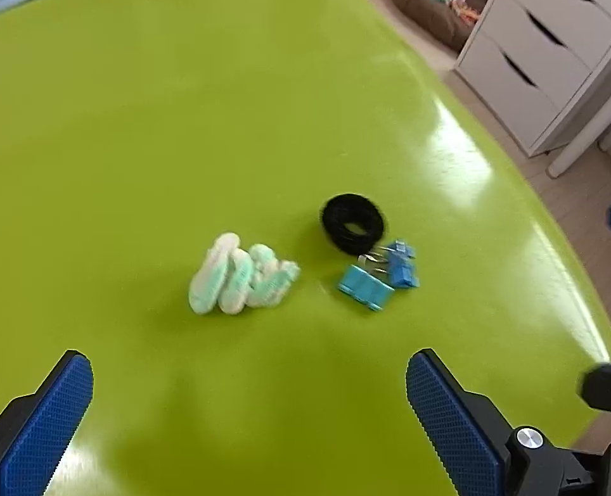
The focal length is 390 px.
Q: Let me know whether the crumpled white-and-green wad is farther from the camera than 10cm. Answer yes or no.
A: yes
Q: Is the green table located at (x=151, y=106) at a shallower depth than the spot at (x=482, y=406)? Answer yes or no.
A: no
